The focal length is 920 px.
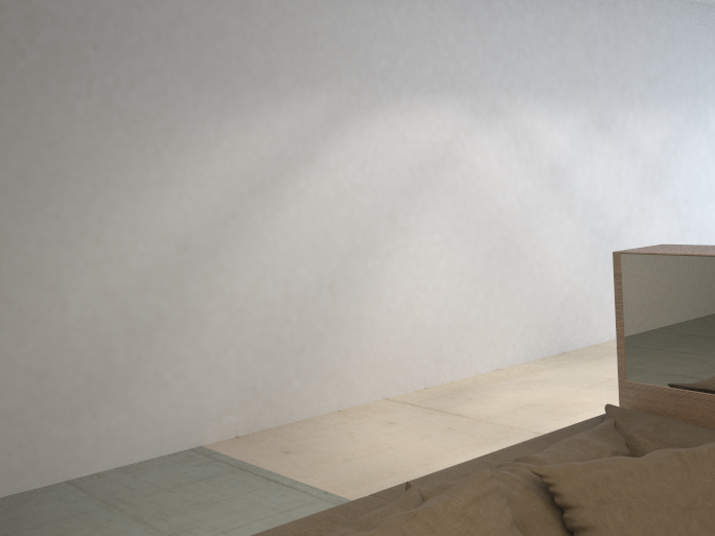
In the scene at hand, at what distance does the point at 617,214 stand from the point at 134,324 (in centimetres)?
371

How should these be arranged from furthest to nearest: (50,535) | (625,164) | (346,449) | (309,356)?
(625,164) → (309,356) → (346,449) → (50,535)

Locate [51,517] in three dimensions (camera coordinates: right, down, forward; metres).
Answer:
(-1.16, 0.94, 3.64)

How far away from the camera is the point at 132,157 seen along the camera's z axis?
420cm

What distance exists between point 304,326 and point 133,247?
104 centimetres

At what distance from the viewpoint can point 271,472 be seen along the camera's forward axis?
13.1 feet

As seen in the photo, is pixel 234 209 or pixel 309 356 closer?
pixel 234 209

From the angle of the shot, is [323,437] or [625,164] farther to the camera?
[625,164]

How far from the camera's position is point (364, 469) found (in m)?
3.96

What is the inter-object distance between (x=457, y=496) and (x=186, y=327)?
10.0 ft

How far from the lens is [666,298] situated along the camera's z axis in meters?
2.17

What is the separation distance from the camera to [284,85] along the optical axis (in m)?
4.69

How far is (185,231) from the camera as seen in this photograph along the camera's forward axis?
14.4 feet

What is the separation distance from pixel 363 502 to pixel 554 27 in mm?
4914

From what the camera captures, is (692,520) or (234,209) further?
(234,209)

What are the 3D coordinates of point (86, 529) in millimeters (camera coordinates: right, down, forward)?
(-984, 947, 3486)

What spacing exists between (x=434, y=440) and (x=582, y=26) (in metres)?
3.31

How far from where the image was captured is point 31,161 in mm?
3919

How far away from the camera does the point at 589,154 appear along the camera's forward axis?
6.29 m

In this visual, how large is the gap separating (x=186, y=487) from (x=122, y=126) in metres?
1.59

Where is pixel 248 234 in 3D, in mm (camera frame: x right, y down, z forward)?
(-538, -167, 4595)

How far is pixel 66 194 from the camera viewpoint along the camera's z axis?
4.02 metres

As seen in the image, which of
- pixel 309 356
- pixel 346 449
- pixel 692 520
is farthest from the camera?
pixel 309 356
